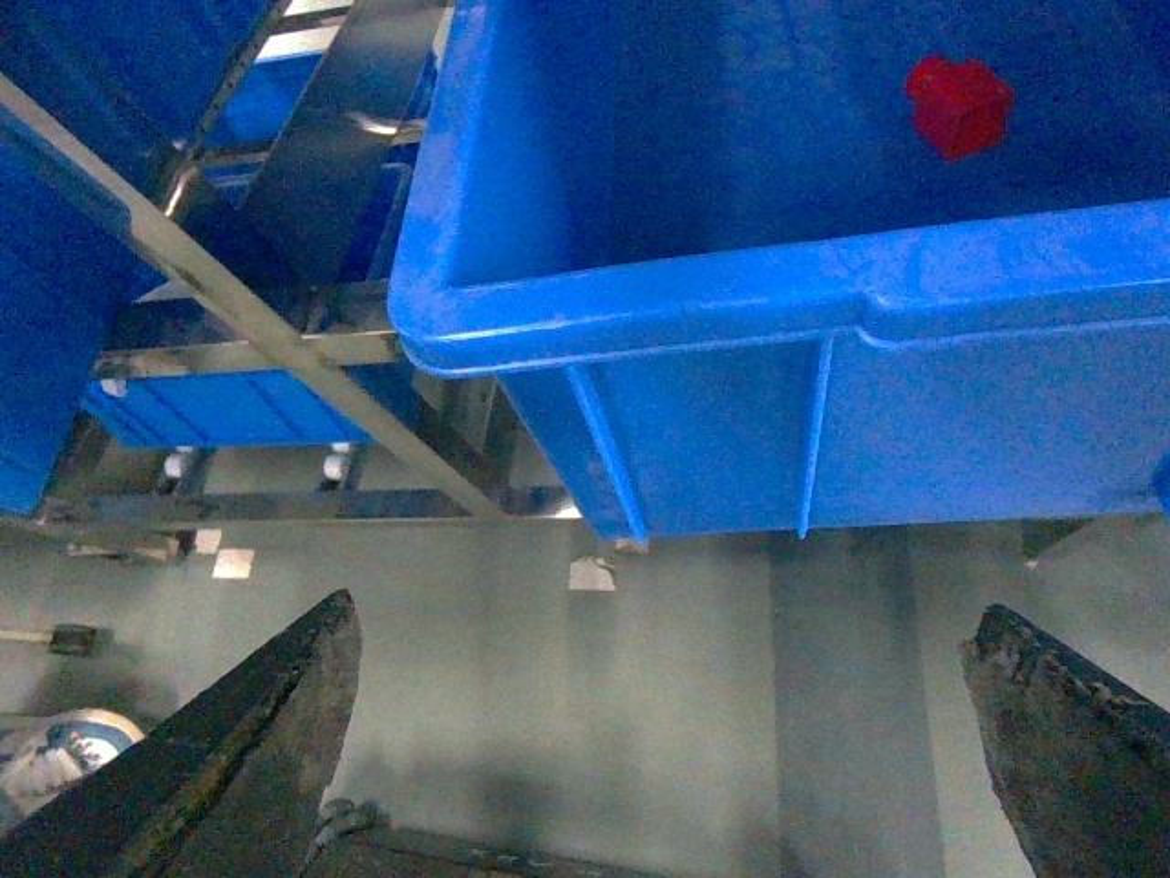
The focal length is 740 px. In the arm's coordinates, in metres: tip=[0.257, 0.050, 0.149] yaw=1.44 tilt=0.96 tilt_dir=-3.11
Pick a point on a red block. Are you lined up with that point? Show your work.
Red block: at (955, 101)
Going straight down, the gripper lands at: (766, 762)
Offset right in the image ≈ 0.131 m
Offset up in the image ≈ 0.311 m
Image right, in the arm's axes = (cos(yaw), sin(yaw)) = (cos(1.44), sin(1.44)) = (0.130, 0.991)
Image up, in the arm's axes = (-sin(yaw), cos(yaw)) = (-0.991, 0.130)
Move = offset right · image right + offset up · image up = 0.131 · (0.130, 0.991) + 0.311 · (-0.991, 0.130) = (-0.291, 0.170) m
Target = tip + move = (0.257, 0.050) + (-0.291, 0.170) = (-0.034, 0.220) m
Length of the move = √((-0.291)² + 0.170²) = 0.337 m
Lined up (within 0.02 m)? 0.337 ≥ 0.02, so no
